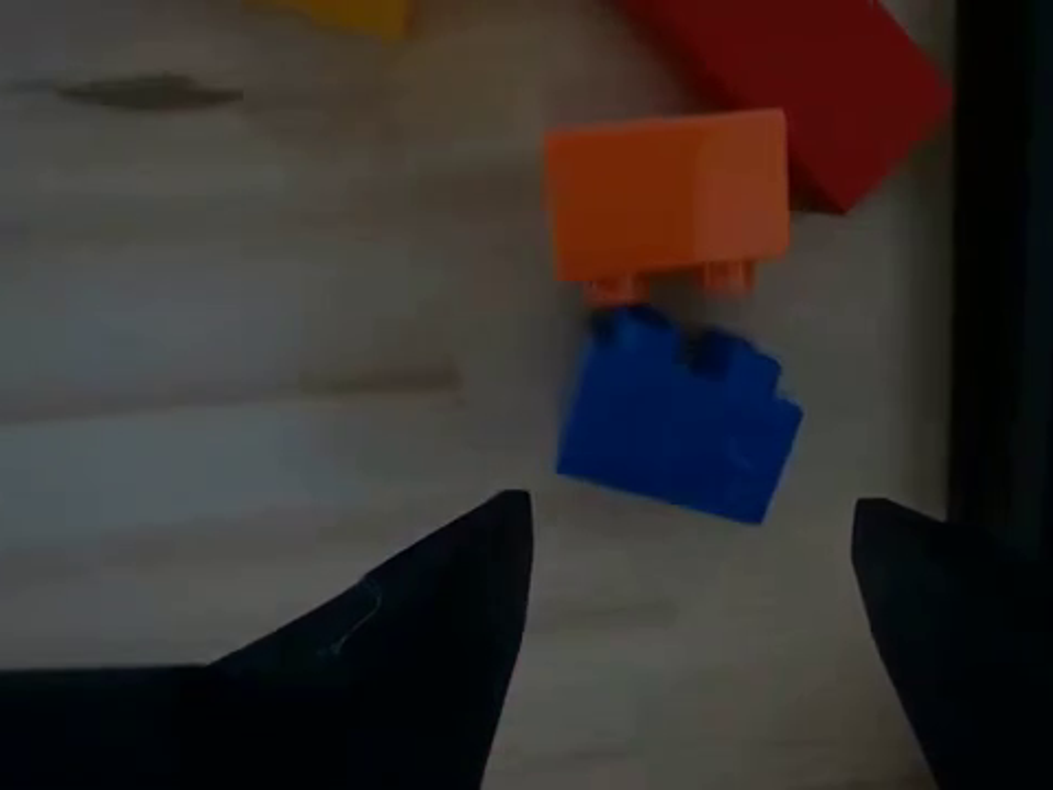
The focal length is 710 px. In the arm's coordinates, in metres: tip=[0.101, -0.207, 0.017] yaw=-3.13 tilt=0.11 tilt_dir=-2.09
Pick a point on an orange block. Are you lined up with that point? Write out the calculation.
Orange block: at (663, 198)
Going straight down, the gripper lands at: (703, 520)
Offset right in the image ≈ -0.007 m
Offset up in the image ≈ 0.047 m
Image right, in the arm's axes = (cos(yaw), sin(yaw)) = (cos(-3.13), sin(-3.13)) = (-1.000, -0.012)
Image up, in the arm's axes = (-sin(yaw), cos(yaw)) = (0.012, -1.000)
Move = offset right × image right + offset up × image up = -0.007 × (-1.000, -0.012) + 0.047 × (0.012, -1.000) = (0.008, -0.047) m
New position = tip + move = (0.101, -0.207) + (0.008, -0.047) = (0.109, -0.254) m
Distance to move = √(0.008² + (-0.047)²) = 0.048 m
Lined up (within 0.02 m)? 0.048 ≥ 0.02, so no
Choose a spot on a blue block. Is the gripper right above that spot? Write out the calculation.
Blue block: at (678, 422)
Going straight down, the gripper lands at: (703, 520)
Offset right in the image ≈ -0.005 m
Offset up in the image ≈ 0.016 m
Image right, in the arm's axes = (cos(yaw), sin(yaw)) = (cos(-3.13), sin(-3.13)) = (-1.000, -0.012)
Image up, in the arm's axes = (-sin(yaw), cos(yaw)) = (0.012, -1.000)
Move = offset right × image right + offset up × image up = -0.005 × (-1.000, -0.012) + 0.016 × (0.012, -1.000) = (0.005, -0.016) m
New position = tip + move = (0.101, -0.207) + (0.005, -0.016) = (0.106, -0.223) m
Distance to move = √(0.005² + (-0.016)²) = 0.017 m
Lined up (within 0.02 m)? 0.017 < 0.02, so yes
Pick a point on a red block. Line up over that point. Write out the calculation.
Red block: at (806, 80)
Going straight down, the gripper lands at: (703, 520)
Offset right in the image ≈ 0.015 m
Offset up in the image ≈ 0.065 m
Image right, in the arm's axes = (cos(yaw), sin(yaw)) = (cos(-3.13), sin(-3.13)) = (-1.000, -0.012)
Image up, in the arm's axes = (-sin(yaw), cos(yaw)) = (0.012, -1.000)
Move = offset right × image right + offset up × image up = 0.015 × (-1.000, -0.012) + 0.065 × (0.012, -1.000) = (-0.014, -0.065) m
New position = tip + move = (0.101, -0.207) + (-0.014, -0.065) = (0.087, -0.272) m
Distance to move = √((-0.014)² + (-0.065)²) = 0.066 m
Lined up to begin with (within 0.02 m)? 0.066 ≥ 0.02, so no
